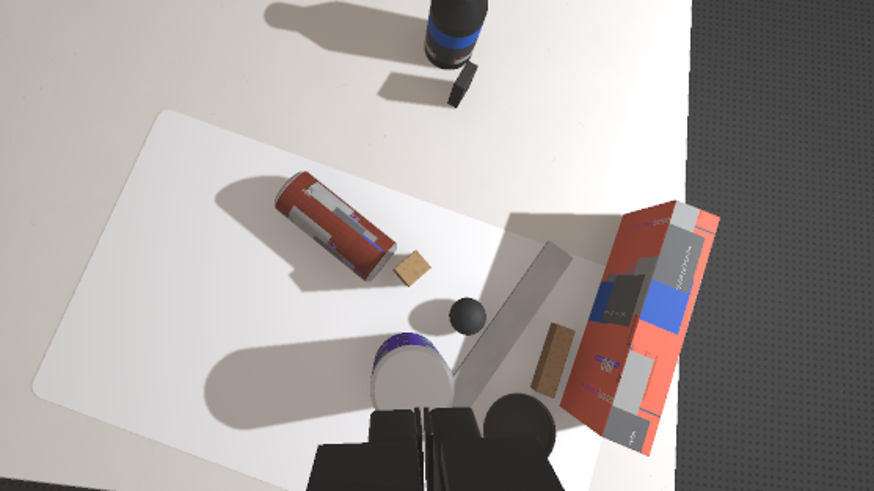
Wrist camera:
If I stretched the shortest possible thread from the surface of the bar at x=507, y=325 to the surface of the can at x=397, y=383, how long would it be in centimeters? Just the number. 0.9
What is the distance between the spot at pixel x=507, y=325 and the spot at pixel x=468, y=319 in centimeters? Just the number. 6.1
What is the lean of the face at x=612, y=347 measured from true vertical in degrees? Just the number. 0
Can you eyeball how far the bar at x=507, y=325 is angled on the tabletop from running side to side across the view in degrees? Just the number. 53
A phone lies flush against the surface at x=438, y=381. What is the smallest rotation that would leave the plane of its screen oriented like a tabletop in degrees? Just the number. 0
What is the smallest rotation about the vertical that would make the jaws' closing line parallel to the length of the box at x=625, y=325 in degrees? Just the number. 66
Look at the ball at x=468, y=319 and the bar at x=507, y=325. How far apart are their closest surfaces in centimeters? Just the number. 1.2
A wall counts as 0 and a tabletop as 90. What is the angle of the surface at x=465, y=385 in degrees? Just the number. 90
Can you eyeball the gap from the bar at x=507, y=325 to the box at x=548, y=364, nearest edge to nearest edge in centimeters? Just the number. 2.1
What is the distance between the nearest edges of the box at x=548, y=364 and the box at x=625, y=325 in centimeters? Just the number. 1.7
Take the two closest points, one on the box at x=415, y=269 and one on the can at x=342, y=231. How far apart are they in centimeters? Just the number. 1.1
